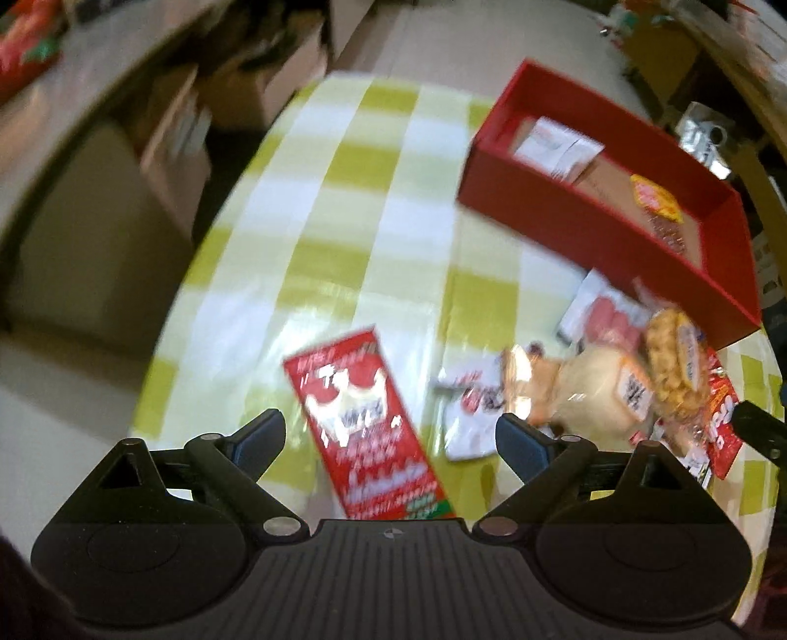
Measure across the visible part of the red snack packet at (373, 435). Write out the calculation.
Actual span: about 5.4 cm
Edge pixels: (323, 458), (409, 420)
Span in pixels = sqrt((409 - 323)^2 + (458 - 420)^2) = 94 px
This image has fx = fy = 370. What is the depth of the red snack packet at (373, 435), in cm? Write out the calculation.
Distance from the camera = focal length * actual span / span in pixels = 370 * 5.4 / 94 = 21.3 cm
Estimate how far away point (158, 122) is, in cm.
25.8
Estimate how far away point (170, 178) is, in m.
0.29
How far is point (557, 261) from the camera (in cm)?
26.2
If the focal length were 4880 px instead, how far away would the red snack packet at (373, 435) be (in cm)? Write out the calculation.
Distance from the camera = focal length * actual span / span in pixels = 4880 * 5.4 / 94 = 280.3 cm
